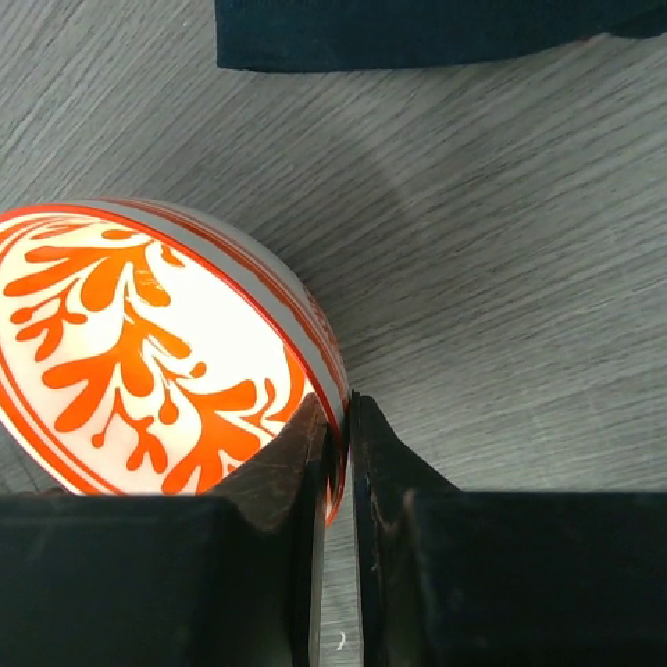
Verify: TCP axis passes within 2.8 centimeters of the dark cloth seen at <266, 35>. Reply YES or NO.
NO
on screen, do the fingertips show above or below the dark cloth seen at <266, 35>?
below
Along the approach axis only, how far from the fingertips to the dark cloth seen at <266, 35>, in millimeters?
75 millimeters
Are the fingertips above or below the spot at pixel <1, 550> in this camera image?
above
